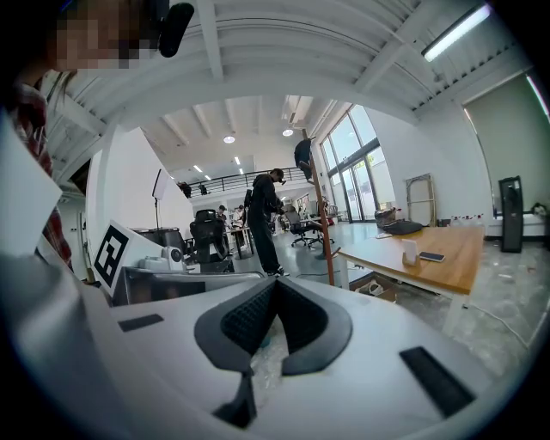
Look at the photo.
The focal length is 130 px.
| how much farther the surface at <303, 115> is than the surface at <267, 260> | 321 centimeters |
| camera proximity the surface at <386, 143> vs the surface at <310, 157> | the surface at <310, 157> |
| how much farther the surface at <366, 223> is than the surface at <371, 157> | 86 centimeters |
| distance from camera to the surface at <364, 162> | 401 centimeters |
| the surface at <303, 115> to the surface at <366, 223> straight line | 543 centimeters |
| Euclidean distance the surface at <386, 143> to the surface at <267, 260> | 427 centimeters |
